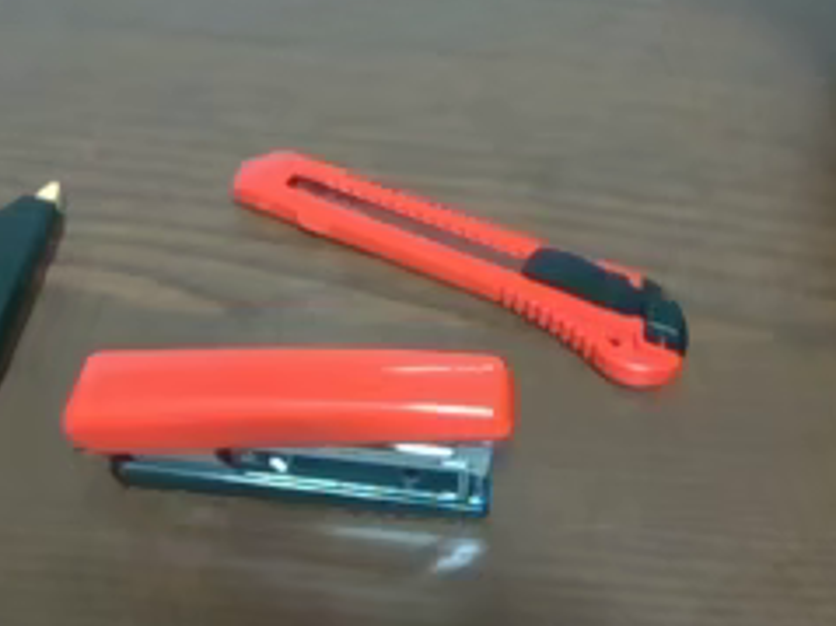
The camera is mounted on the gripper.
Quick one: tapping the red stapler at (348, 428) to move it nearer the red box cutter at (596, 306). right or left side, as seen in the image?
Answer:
left
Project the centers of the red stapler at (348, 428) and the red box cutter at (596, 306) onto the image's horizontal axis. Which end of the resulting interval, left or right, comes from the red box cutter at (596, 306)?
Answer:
right
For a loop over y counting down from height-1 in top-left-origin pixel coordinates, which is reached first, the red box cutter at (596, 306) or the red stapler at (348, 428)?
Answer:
the red stapler
